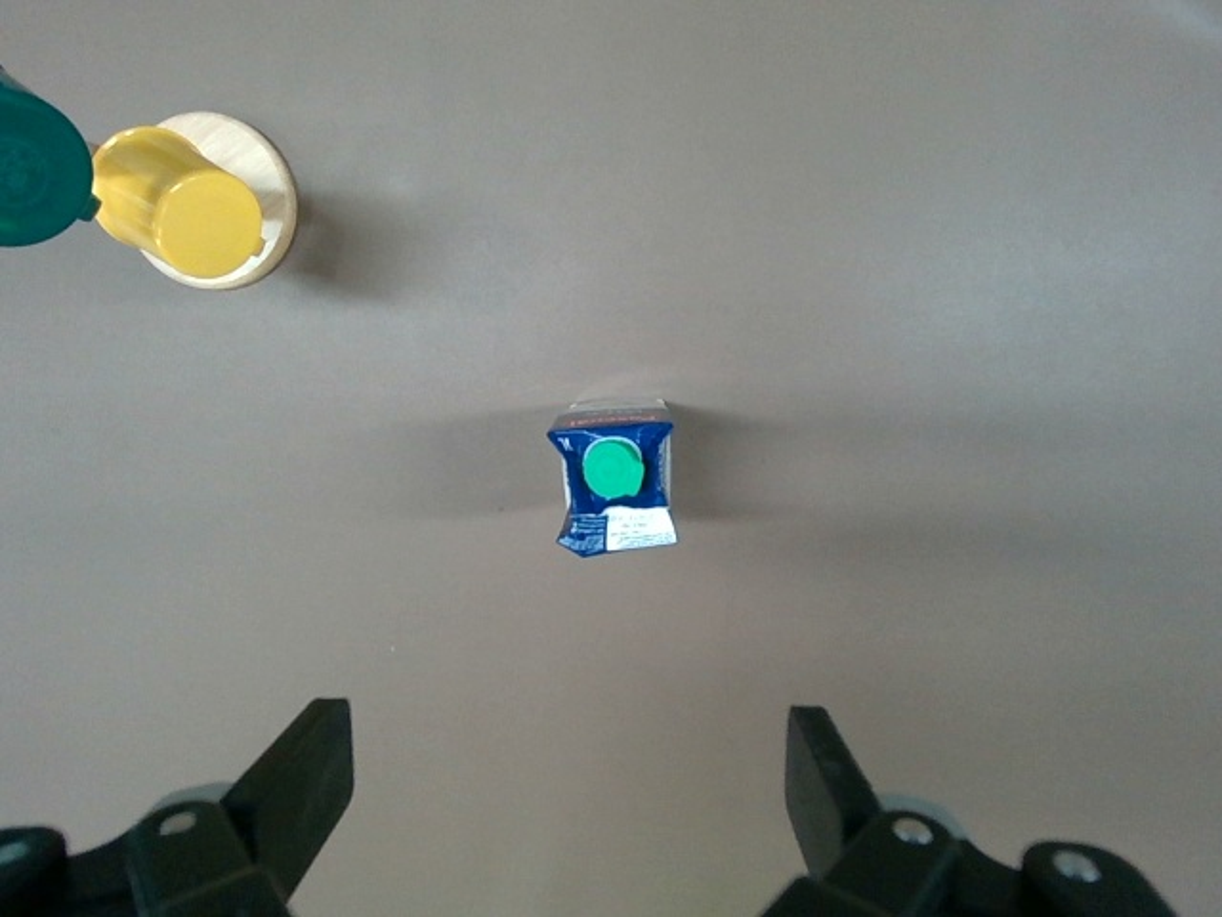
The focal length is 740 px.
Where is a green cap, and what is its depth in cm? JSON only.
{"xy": [613, 467], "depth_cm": 40.2}
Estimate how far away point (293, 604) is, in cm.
63.2
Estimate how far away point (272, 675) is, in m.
0.643
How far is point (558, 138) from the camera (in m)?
0.568
